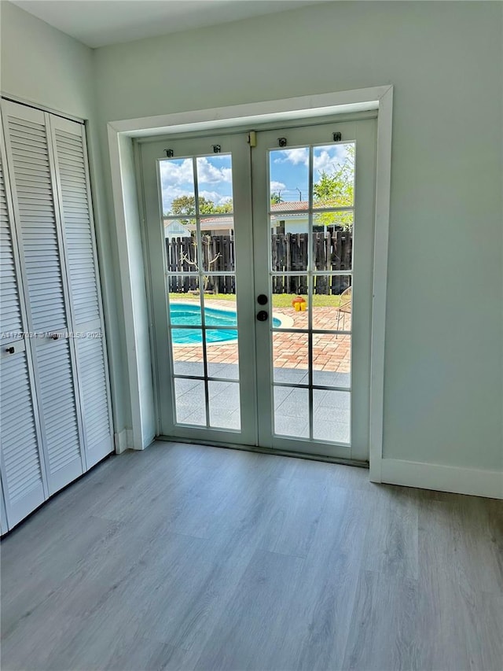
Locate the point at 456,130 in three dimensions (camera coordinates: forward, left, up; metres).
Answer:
(2.03, -0.98, 0.99)

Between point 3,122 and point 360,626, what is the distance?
264 cm

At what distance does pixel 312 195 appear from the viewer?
2.43 metres

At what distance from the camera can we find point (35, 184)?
2.20m

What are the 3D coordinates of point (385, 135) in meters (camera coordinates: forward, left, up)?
(2.12, -0.67, 1.00)

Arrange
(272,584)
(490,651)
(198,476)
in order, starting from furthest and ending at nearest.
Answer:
(198,476)
(272,584)
(490,651)

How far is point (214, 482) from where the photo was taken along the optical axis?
251 centimetres

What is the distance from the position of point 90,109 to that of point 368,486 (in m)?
2.75

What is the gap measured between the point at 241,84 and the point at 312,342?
1.50 metres

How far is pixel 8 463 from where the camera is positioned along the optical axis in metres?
2.08

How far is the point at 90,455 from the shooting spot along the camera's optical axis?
8.73 feet

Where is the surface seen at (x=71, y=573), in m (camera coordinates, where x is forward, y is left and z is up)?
(1.85, 0.79, -1.04)

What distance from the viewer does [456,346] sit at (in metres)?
2.22

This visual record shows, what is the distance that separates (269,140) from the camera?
2.47 m

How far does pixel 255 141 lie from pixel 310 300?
983 millimetres

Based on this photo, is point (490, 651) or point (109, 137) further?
point (109, 137)

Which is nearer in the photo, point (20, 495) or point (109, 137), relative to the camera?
point (20, 495)

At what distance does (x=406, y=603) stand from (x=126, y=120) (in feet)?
9.28

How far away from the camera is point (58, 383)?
7.83 feet

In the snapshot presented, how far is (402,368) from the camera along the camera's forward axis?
233cm

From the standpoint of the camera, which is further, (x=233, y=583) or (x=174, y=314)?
(x=174, y=314)

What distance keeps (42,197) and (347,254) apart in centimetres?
170

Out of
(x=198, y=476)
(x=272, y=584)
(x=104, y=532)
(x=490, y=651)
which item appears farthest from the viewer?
(x=198, y=476)
